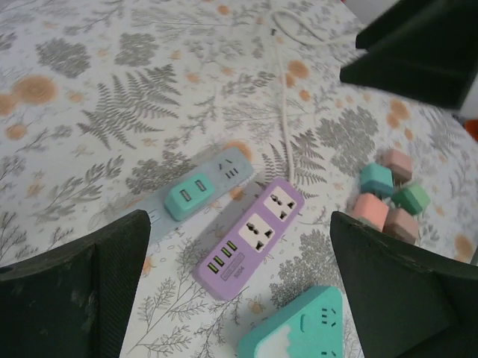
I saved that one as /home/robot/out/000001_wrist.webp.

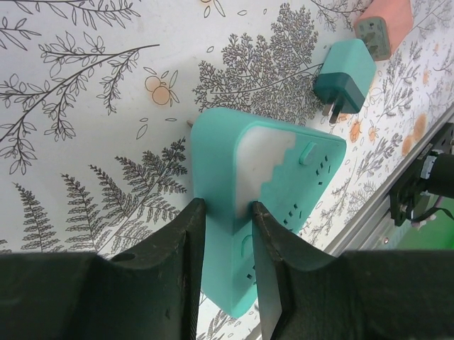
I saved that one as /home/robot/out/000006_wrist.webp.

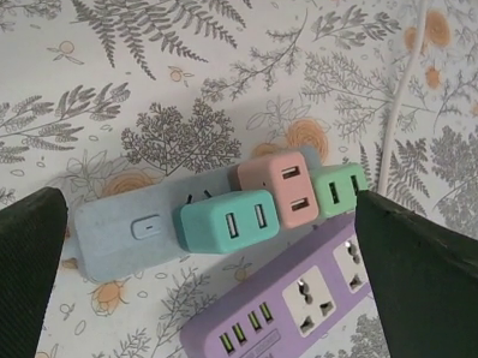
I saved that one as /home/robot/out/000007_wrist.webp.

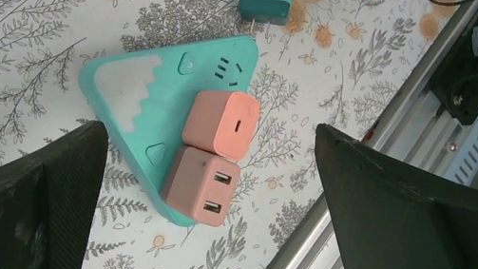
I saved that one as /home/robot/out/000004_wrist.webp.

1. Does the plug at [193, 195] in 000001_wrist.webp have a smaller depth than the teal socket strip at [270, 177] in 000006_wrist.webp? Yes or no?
No
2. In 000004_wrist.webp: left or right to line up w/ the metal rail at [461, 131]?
Right
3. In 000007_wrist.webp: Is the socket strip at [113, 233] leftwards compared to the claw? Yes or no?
Yes
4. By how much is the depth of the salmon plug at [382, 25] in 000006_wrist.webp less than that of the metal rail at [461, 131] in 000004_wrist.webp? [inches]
7.3 inches
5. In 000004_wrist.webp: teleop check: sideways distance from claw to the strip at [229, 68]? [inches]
0.6 inches right
